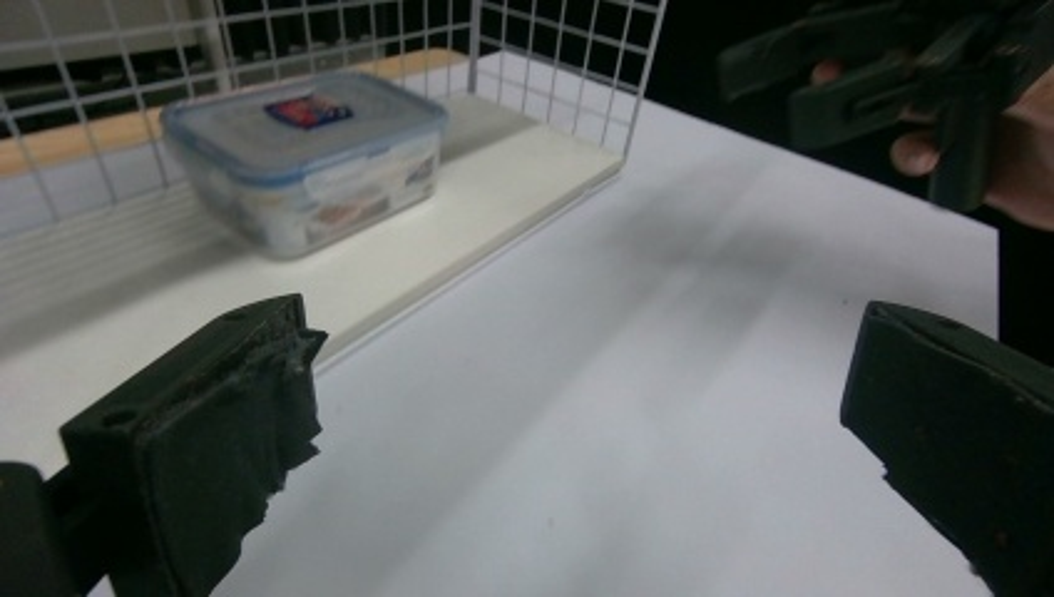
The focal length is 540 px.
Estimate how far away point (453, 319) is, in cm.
27.0
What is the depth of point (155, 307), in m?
0.229
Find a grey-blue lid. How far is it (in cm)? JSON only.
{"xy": [309, 162], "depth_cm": 23.8}
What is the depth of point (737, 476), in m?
0.220
